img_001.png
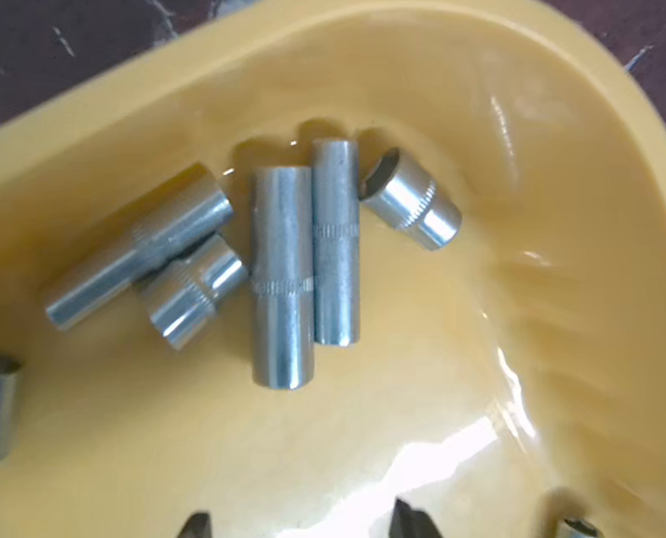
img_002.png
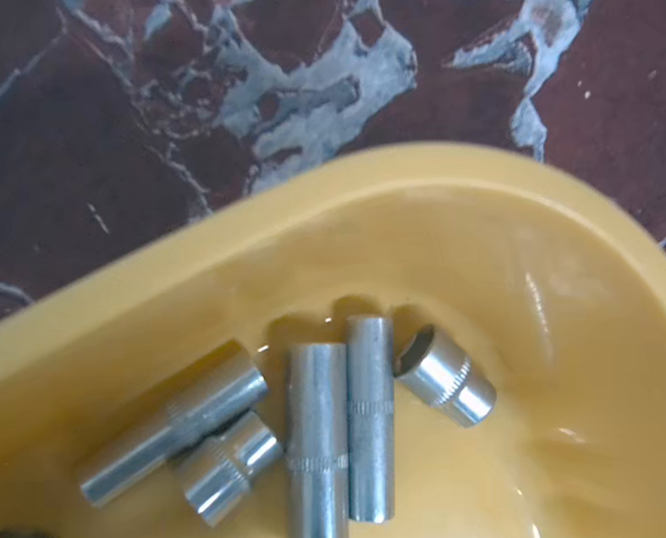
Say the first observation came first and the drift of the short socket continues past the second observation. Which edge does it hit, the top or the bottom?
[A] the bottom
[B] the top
A
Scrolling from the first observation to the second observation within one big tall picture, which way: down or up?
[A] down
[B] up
B
